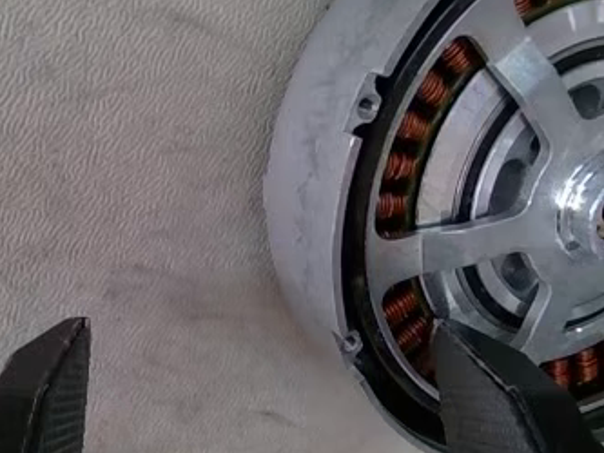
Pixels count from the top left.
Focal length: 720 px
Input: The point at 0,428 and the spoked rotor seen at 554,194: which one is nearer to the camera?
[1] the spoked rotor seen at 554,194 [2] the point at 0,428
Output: [2] the point at 0,428
